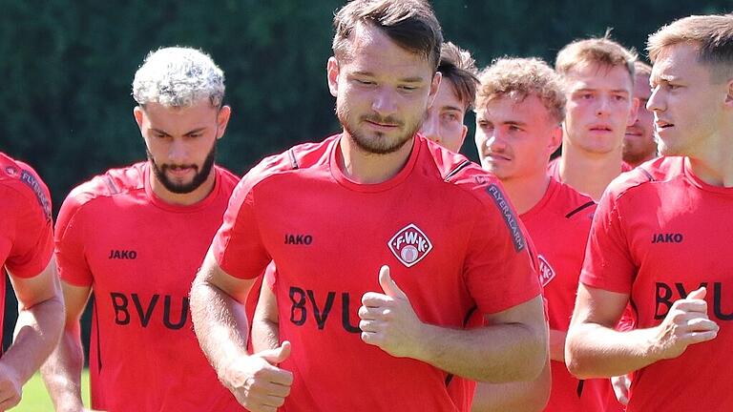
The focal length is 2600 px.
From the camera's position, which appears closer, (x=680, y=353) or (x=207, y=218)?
(x=680, y=353)

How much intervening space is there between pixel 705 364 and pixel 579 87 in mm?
4691

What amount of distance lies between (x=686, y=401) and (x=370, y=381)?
103 centimetres

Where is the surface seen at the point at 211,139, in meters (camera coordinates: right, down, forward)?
(-0.60, -0.26, 10.11)

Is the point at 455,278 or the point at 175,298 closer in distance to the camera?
the point at 455,278

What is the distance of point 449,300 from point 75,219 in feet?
9.84

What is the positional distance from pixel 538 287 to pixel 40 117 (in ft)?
57.3

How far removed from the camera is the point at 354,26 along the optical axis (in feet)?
23.9

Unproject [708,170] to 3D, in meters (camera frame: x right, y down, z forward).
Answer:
(1.04, -0.11, 7.87)

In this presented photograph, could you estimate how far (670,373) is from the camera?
7.74 metres

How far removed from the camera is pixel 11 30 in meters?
24.0

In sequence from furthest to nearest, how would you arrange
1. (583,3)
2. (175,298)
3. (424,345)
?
(583,3)
(175,298)
(424,345)

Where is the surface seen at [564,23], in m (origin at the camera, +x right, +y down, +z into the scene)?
(1.82, -1.68, 23.87)

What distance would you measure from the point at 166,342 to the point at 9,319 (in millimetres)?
13854

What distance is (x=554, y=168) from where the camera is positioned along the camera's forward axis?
42.2 feet

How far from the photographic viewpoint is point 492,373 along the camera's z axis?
705cm

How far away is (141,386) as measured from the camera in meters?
9.66

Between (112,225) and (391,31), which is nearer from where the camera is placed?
(391,31)

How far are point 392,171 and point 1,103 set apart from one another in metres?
17.3

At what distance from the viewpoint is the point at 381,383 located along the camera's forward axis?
7223mm

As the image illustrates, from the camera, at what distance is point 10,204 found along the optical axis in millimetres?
8242

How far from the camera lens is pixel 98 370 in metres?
9.89

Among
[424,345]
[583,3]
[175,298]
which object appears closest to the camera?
[424,345]
